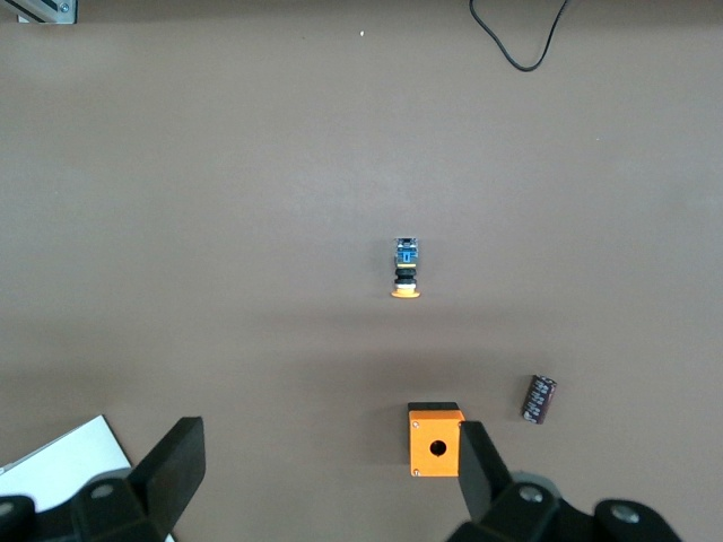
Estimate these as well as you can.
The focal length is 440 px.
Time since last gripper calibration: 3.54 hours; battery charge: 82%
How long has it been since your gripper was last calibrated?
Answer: 3.54 hours
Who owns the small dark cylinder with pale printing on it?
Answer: I can't tell who owns it from the photo.
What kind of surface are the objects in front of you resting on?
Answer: A plain greyish-beige surface
What depth would a depth sensor at the camera report for the yellow-capped button at <407, 268>?
Answer: 23.0 in.
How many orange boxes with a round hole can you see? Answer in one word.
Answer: One
distance from camera to the point at <18, 28>?
Answer: 23.9 in.
